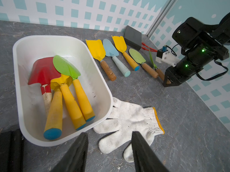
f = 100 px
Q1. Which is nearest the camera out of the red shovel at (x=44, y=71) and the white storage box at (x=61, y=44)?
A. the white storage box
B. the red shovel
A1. B

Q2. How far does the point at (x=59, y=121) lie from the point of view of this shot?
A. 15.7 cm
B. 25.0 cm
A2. A

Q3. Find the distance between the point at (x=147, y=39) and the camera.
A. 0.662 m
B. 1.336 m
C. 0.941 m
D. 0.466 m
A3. A

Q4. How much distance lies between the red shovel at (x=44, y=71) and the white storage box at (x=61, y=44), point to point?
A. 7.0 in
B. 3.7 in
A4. B

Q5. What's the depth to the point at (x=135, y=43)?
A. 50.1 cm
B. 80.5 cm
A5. A

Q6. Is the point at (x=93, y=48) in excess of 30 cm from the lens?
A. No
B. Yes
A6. B

